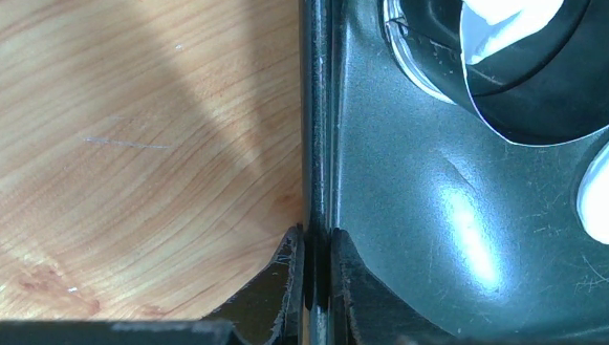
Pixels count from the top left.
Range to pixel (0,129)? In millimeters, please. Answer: Roughly 116mm
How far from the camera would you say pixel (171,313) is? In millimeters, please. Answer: Roughly 158mm
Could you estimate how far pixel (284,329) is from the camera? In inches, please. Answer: Roughly 2.9in
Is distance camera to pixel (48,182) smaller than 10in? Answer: Yes
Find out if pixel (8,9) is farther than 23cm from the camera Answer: No
